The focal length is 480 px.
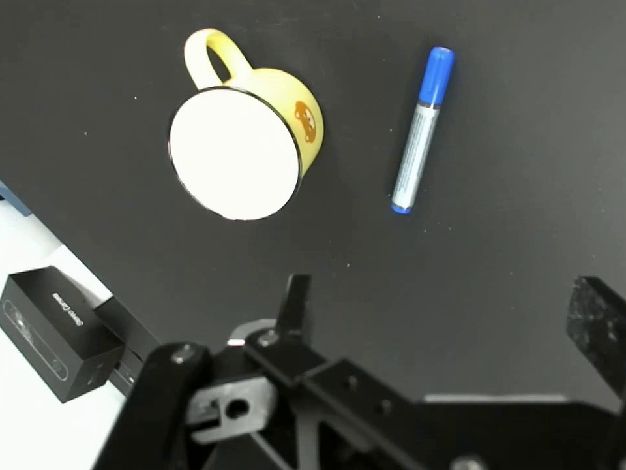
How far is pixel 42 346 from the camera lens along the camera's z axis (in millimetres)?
780

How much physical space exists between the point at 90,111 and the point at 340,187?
0.752ft

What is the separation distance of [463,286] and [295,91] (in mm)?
227

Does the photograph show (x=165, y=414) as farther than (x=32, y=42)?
No

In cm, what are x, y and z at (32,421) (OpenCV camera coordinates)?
(-44.1, 29.5, 79.8)

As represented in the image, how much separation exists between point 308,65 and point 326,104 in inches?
1.24

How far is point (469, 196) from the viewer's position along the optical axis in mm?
385

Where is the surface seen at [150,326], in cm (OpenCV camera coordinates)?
(-17.8, 10.1, 54.8)

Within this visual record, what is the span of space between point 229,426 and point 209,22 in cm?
33.3

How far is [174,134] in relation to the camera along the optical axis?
1.074ft

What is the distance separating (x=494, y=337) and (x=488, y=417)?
1.262ft

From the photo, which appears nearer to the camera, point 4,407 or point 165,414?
point 165,414

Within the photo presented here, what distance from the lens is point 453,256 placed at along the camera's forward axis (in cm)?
41.5

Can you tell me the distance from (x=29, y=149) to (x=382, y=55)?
0.35 metres

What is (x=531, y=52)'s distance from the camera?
0.32 m

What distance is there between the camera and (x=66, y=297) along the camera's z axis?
0.81 m

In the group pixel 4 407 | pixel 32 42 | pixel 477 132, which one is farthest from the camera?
pixel 4 407

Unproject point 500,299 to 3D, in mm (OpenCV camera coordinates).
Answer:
(170, 58, 422)

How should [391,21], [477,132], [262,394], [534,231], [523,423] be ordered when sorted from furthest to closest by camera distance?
[534,231] > [477,132] > [391,21] > [262,394] > [523,423]

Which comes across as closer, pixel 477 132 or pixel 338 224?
pixel 477 132

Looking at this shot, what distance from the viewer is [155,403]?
0.10 m

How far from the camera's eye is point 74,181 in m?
0.48

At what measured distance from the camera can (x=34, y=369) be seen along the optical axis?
807 mm
